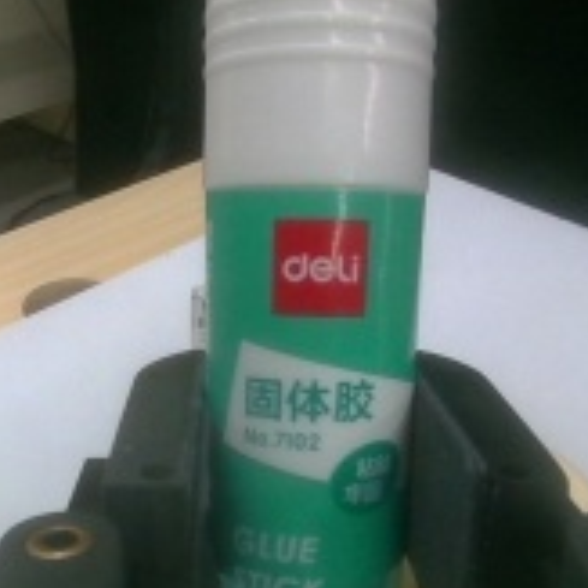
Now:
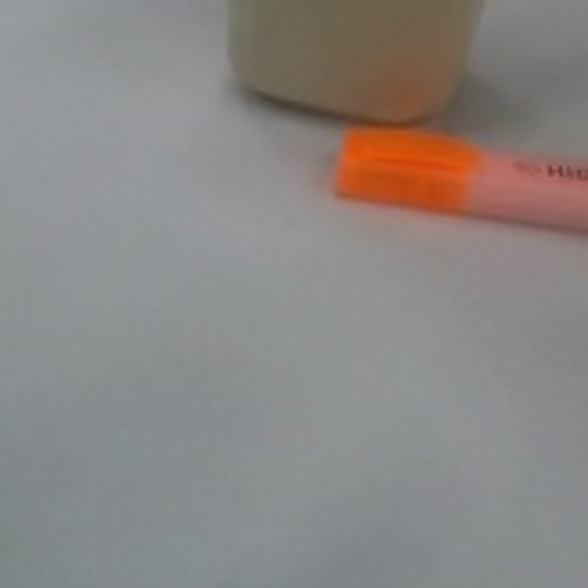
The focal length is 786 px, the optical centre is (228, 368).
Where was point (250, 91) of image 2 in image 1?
out of view
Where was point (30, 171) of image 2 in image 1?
out of view
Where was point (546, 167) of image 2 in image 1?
out of view
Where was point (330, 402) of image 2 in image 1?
out of view
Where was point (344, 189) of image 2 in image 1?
out of view
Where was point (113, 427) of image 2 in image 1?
out of view
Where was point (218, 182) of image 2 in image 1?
out of view
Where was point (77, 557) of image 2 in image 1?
out of view
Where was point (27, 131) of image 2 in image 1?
out of view
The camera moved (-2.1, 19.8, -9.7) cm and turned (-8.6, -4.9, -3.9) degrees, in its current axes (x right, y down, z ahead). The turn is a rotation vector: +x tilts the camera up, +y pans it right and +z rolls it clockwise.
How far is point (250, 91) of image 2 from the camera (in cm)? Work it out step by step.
Same point in image 1: out of view, so can't triangulate
Estimated depth ≈ 28.6 cm
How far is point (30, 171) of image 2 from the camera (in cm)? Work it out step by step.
Same point in image 1: out of view, so can't triangulate
Estimated depth ≈ 24.6 cm
